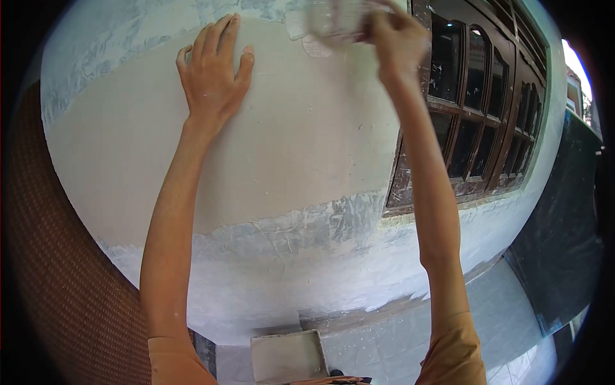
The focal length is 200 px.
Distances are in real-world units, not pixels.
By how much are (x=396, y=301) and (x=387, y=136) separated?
3.351ft

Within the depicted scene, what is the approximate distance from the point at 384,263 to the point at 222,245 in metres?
0.501

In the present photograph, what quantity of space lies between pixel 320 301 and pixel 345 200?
531 mm

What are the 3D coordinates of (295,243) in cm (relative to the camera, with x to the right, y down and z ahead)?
(-2.8, 10.9, 45.7)

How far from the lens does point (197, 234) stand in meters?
0.397

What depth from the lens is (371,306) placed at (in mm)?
878

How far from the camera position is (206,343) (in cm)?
109.8

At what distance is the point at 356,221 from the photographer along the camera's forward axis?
443mm

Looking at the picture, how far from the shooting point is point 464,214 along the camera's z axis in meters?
0.525

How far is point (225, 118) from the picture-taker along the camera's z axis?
22.5 cm

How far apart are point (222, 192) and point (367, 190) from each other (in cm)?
28.8

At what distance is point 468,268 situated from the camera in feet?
3.159

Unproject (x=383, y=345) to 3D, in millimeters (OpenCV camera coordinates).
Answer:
(556, 1076, 1049)

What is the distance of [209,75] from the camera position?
184 millimetres

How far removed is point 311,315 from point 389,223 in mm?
610

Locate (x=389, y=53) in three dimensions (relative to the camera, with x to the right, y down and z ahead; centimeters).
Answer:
(8.6, -15.0, 15.1)

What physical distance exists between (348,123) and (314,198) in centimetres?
15.9

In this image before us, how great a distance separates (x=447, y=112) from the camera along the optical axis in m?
0.341
